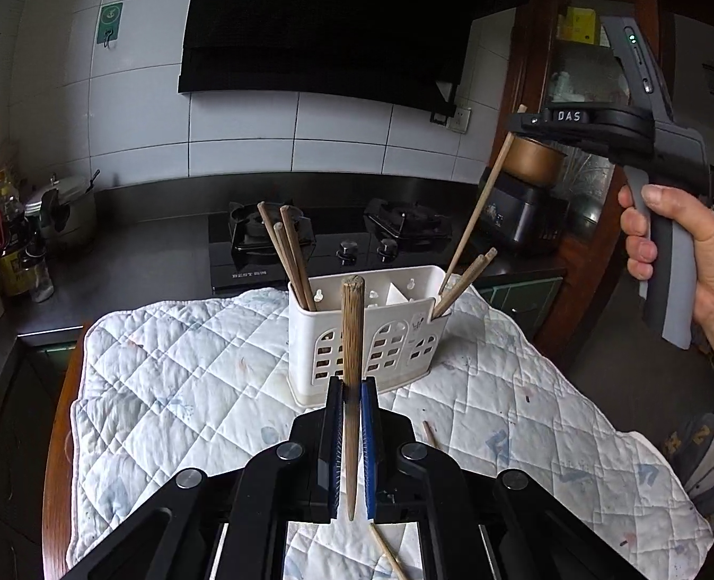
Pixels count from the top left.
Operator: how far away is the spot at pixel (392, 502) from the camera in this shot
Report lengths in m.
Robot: About 0.065 meters.
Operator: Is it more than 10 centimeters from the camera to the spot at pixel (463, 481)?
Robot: No
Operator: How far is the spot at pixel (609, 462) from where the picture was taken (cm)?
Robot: About 31.3 centimeters from the camera.
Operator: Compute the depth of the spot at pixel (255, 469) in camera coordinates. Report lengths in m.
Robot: It's roughly 0.068 meters from the lens.
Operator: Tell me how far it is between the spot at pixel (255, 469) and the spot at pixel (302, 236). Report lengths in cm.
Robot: Best guess: 75.3 centimeters.
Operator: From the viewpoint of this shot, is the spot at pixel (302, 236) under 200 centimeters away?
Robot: Yes
